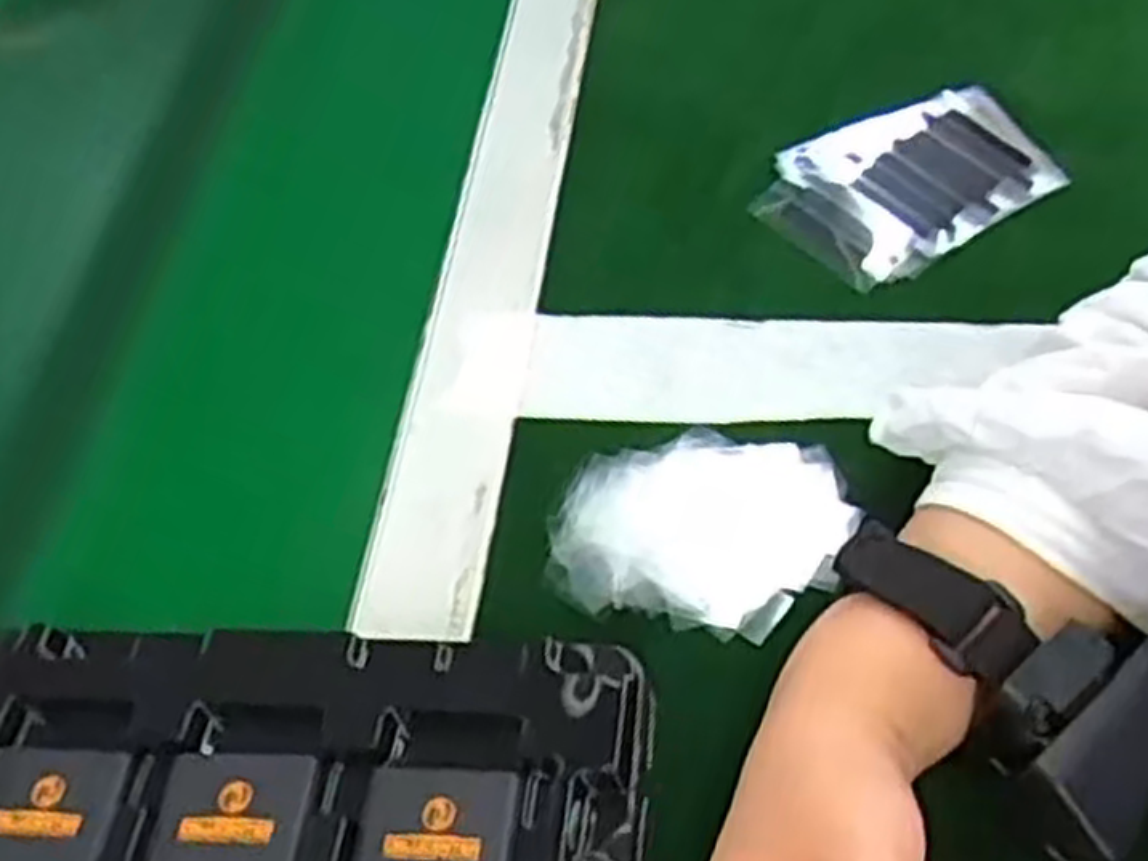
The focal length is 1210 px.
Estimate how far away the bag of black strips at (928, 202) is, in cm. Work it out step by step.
Edge pixels: (795, 246), (1012, 117)
True span ≈ 10.9 cm
Span in the image = √((1012 - 795)² + (246 - 117)²) = 252 px
Depth = focal length × true span / span in the image = 1210 × 10.9 / 252 = 52.3 cm
